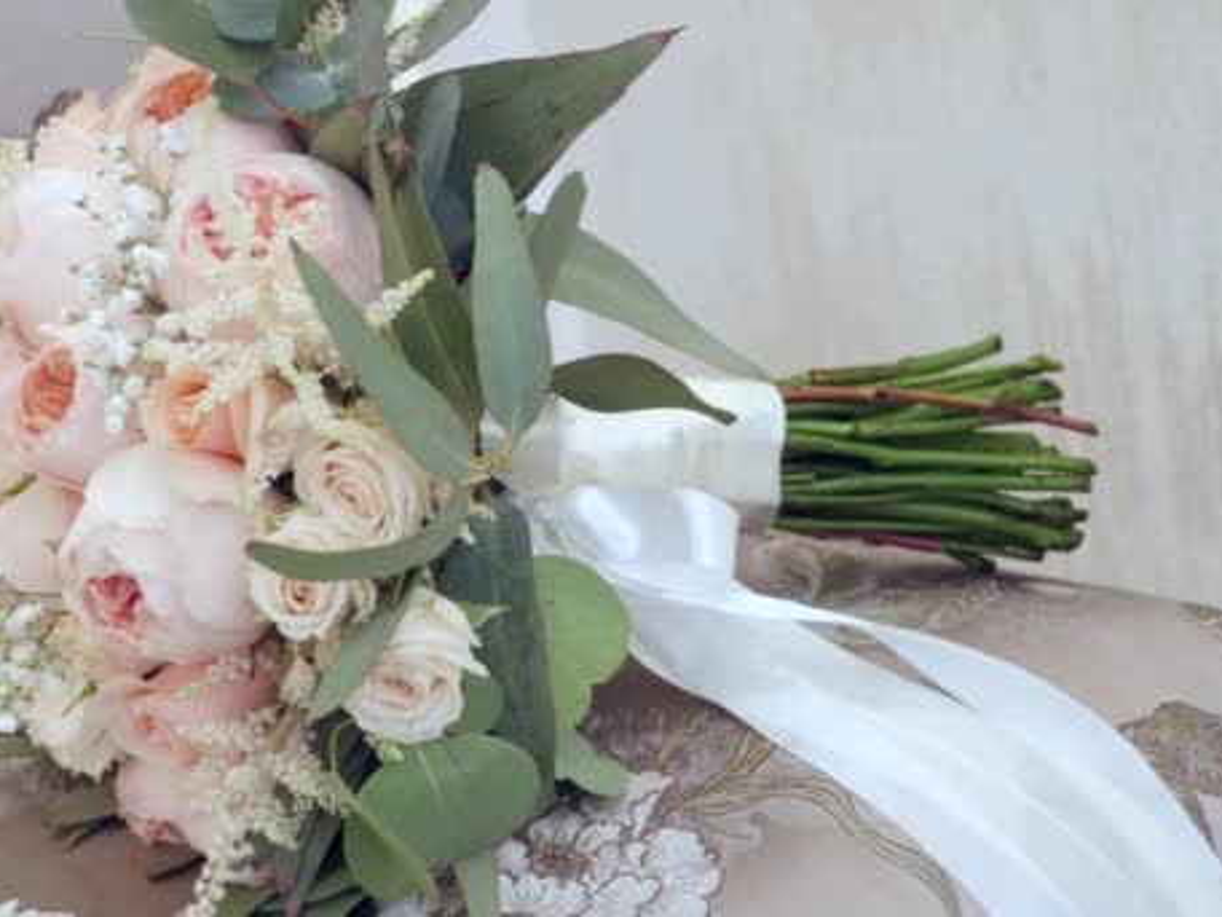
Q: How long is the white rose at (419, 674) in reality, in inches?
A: 2 inches
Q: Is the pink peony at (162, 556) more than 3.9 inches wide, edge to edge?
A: no
